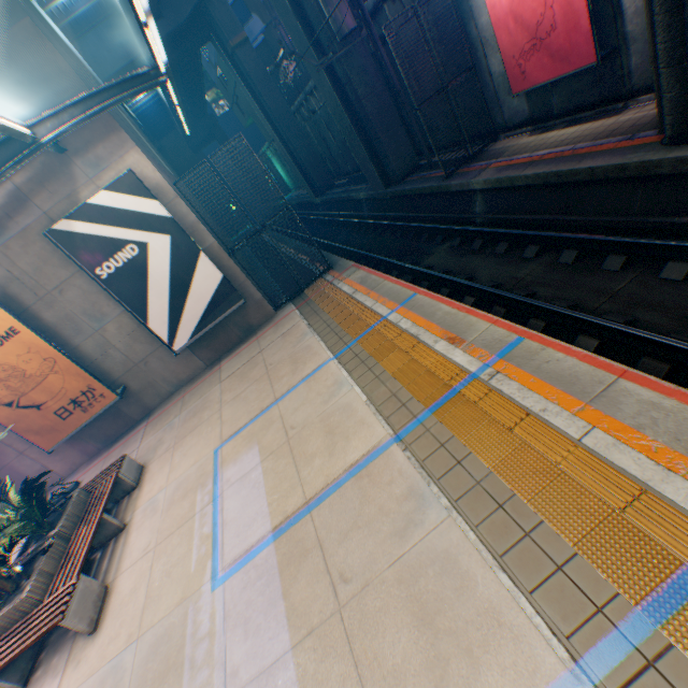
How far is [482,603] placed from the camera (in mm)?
2977

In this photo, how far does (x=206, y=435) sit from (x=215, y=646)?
4.65m

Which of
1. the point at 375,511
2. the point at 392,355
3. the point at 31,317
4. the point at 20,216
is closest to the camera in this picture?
the point at 375,511

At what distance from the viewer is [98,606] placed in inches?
221

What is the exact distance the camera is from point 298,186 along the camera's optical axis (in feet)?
142

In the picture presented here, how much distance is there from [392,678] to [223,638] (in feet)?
7.48

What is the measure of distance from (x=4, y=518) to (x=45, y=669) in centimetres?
297

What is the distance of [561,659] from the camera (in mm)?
2508

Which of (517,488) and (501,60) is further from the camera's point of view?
(501,60)

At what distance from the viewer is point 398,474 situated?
441 cm

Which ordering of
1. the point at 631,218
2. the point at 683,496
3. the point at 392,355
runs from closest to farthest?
1. the point at 683,496
2. the point at 392,355
3. the point at 631,218

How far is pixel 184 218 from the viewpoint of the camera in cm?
1015

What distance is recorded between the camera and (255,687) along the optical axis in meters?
3.49

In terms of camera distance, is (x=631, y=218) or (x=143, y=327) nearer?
(x=631, y=218)

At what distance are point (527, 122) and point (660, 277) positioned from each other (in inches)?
323

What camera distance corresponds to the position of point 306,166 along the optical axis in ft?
89.1

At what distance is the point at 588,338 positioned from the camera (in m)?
5.66

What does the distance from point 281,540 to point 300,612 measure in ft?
3.27

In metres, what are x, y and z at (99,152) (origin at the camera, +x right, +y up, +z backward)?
(-6.41, 5.03, -9.02)

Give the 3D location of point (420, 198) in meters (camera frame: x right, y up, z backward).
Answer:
(3.23, 6.12, -14.46)

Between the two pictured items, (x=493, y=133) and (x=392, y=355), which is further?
(x=493, y=133)

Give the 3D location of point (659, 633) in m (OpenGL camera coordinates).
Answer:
(2.15, -1.98, -2.35)

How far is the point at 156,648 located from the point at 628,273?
9.57 metres
